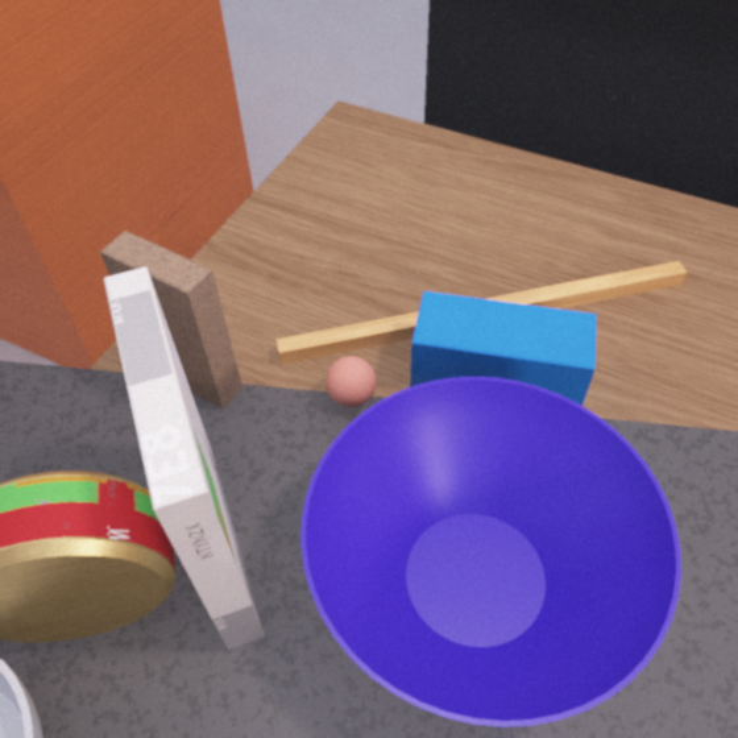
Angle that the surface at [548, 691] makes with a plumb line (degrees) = 37
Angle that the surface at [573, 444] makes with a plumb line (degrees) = 35
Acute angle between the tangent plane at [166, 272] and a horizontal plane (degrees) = 1
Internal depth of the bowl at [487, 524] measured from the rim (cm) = 5.1
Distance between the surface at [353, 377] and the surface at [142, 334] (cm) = 13.8
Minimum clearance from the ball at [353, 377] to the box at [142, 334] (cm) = 6.5
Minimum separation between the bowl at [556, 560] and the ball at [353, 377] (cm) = 4.5
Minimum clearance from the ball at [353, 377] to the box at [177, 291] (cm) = 4.6
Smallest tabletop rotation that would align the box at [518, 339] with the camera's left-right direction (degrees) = 12
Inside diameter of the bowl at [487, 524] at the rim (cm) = 14.2
